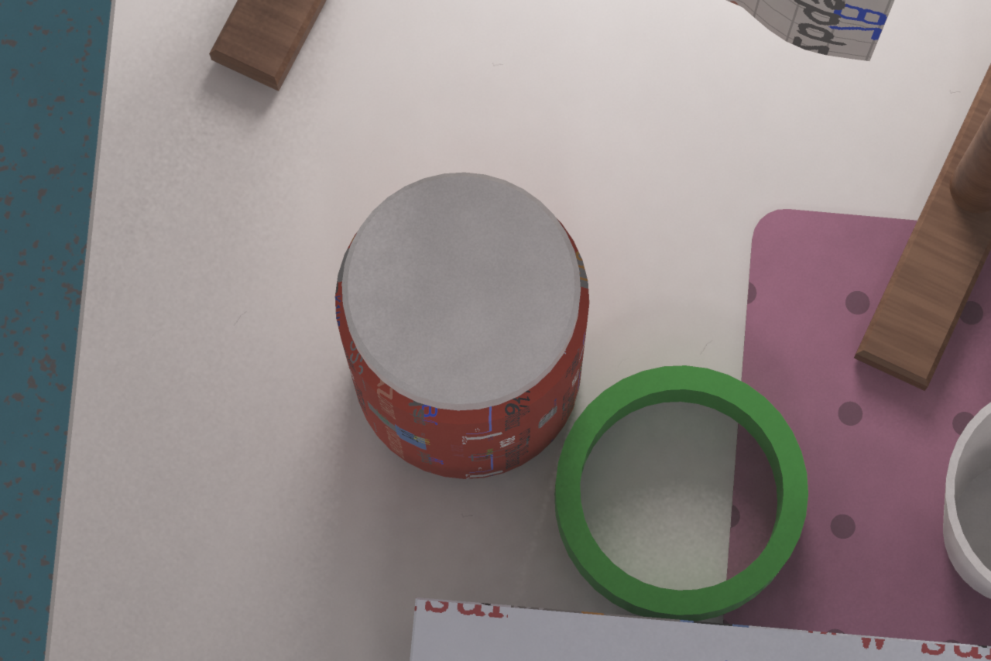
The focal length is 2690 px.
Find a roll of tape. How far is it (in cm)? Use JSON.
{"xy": [718, 398], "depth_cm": 101.7}
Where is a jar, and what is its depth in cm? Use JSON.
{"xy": [464, 323], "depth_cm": 90.7}
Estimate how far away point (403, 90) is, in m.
1.068
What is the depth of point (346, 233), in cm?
105.5
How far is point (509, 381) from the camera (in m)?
0.902
